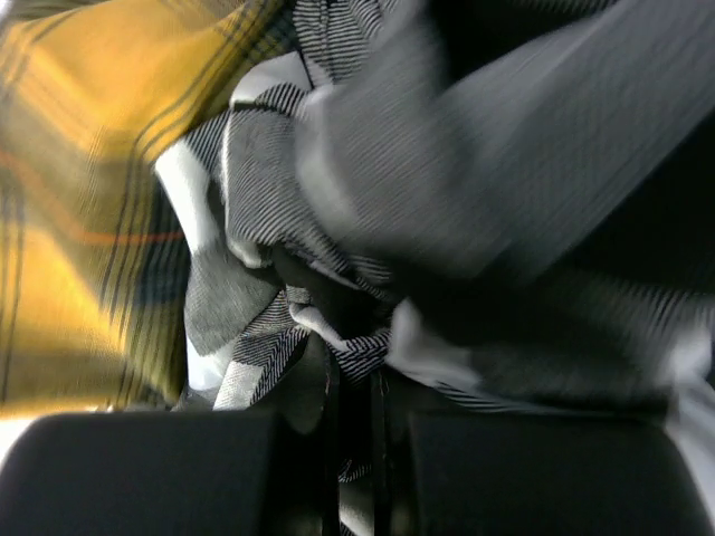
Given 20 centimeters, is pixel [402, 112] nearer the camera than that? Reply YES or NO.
YES.
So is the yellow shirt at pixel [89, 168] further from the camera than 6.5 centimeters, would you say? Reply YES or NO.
YES.
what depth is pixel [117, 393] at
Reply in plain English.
That's 15.4 centimeters.
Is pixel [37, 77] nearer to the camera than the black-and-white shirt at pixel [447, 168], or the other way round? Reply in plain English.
The black-and-white shirt at pixel [447, 168], I think.
